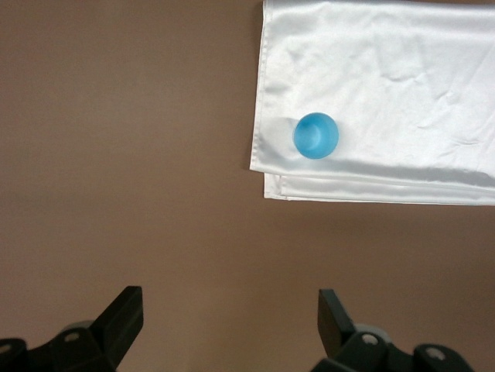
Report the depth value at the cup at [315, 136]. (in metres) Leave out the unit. 0.484
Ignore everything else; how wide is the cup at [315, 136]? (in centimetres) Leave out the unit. 7.2
